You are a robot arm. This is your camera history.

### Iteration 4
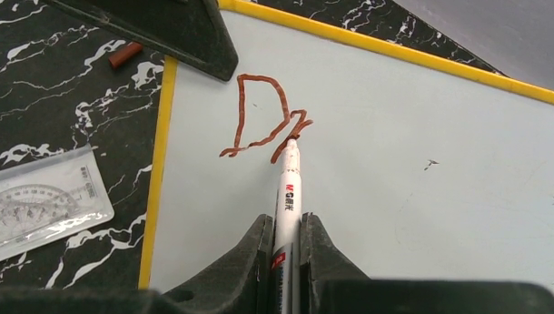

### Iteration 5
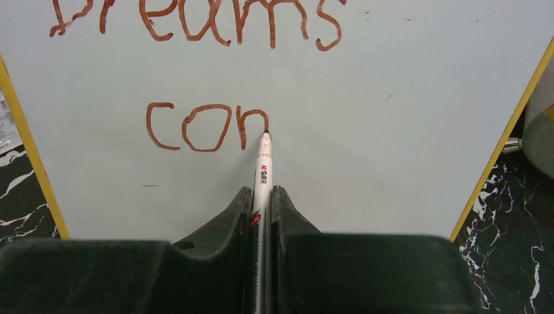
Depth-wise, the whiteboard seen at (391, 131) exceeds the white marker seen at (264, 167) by 2 inches.
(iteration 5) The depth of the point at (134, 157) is 8 inches.
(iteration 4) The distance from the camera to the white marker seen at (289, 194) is 6 inches.
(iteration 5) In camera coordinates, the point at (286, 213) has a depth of 4 inches.
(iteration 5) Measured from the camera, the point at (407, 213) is 10 inches away.
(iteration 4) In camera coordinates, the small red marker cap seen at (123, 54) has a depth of 18 inches.
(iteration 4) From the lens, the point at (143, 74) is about 18 inches away.
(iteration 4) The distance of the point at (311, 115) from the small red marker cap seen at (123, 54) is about 13 inches.
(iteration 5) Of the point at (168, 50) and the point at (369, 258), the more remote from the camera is the point at (168, 50).
